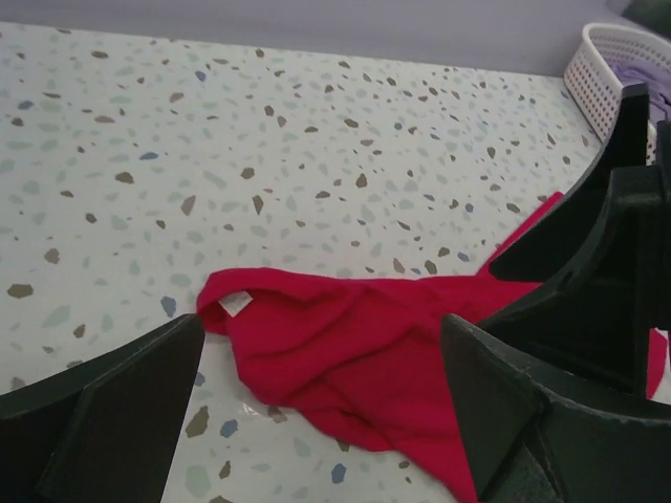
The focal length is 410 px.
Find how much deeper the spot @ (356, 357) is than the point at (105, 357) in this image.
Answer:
25.8 centimeters
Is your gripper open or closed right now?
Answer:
My gripper is open, with its black fingers spread apart.
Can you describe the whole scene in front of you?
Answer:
A crumpled red cloth with a small white label lies on a pale surface patterned with speckles like terrazzo. A white basket with purple fabric in it sits at the upper right, and a plain greyish-purple area runs along the back. Black gripper parts are visible at the bottom and right of the view.
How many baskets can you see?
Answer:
One basket
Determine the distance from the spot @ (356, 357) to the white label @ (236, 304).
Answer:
11.6 centimeters
